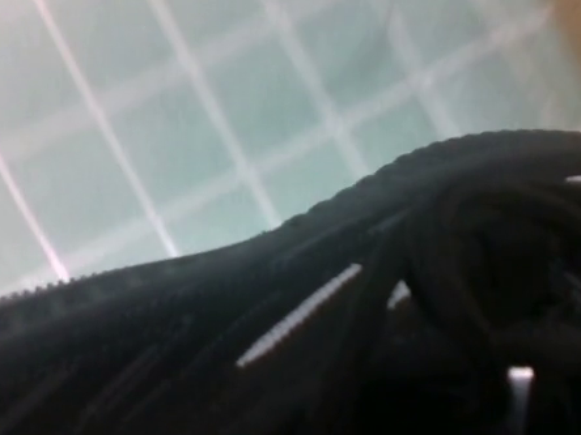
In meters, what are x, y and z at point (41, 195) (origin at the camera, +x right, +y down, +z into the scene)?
(-0.099, -0.009, 0.320)

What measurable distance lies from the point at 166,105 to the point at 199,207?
1.72 inches

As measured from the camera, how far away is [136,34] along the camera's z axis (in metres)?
0.330

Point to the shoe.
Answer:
(285, 354)

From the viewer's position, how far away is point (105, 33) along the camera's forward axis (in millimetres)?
329

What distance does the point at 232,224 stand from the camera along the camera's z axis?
1.058 ft

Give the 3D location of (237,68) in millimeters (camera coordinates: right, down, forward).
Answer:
(-22, -61, 330)

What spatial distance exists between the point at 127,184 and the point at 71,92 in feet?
0.143

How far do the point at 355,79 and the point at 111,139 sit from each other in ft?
0.336

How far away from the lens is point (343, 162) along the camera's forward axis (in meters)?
0.328

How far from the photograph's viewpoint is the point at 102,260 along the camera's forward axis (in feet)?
1.044

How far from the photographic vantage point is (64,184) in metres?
0.321

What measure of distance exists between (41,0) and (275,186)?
12.0cm

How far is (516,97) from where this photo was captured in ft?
1.107

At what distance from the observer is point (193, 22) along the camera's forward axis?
332 millimetres
